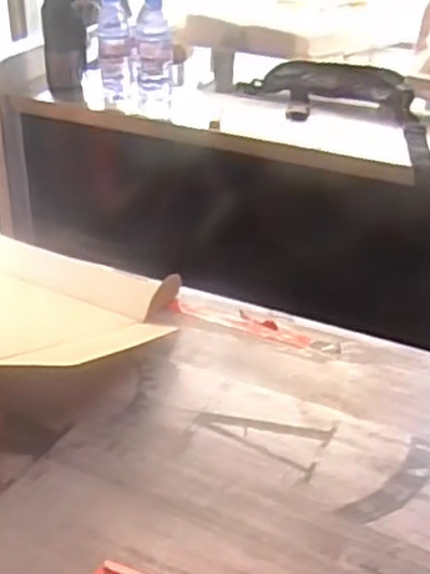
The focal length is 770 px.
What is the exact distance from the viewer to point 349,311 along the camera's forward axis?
1.27 meters

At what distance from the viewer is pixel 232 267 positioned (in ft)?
5.46

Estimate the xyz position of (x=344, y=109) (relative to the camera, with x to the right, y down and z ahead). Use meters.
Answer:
(0.230, -0.316, 1.403)

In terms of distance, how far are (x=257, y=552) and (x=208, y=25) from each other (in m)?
1.31

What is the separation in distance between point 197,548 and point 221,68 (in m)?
1.91

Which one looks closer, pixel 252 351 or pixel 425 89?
pixel 252 351

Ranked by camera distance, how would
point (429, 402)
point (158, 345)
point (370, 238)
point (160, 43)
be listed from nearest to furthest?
point (429, 402), point (158, 345), point (370, 238), point (160, 43)

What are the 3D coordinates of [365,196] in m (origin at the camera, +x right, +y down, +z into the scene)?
(0.230, -0.137, 1.199)

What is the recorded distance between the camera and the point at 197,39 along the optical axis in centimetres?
171.3

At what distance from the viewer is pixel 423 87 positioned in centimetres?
146.4

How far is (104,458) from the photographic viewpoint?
74.0 cm

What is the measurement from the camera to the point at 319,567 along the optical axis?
0.64 metres

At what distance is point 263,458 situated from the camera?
2.461 ft

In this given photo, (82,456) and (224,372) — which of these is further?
(224,372)

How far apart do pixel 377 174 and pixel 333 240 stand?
12.9 cm

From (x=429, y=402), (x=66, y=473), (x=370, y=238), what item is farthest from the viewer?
(x=370, y=238)

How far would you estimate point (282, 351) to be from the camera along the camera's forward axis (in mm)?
907

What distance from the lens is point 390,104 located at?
54.37 inches

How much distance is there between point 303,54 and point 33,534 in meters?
1.24

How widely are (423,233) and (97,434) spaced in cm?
64.3

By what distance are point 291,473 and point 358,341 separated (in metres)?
0.24

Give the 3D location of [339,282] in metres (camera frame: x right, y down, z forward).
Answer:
(0.203, -0.007, 1.275)

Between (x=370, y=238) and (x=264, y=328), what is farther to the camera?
(x=370, y=238)
